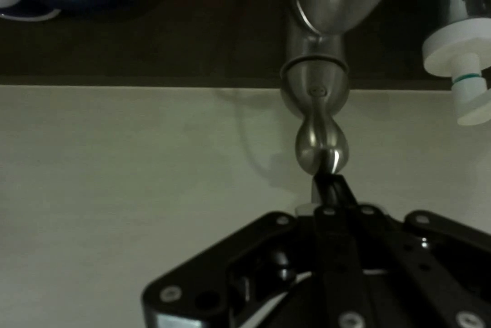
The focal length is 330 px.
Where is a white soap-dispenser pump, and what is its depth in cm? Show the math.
Position in the image: (465, 47)
Endpoints: (457, 21), (486, 121)
Apparent size = sqrt((486 - 457)^2 + (121 - 21)^2) = 104 px
Real size: about 7.7 cm
Depth = focal length * real size / apparent size = 330 * 7.7 / 104 = 24.4 cm
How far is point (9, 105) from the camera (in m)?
0.372
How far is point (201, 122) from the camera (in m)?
0.363
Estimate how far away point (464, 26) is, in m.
0.246
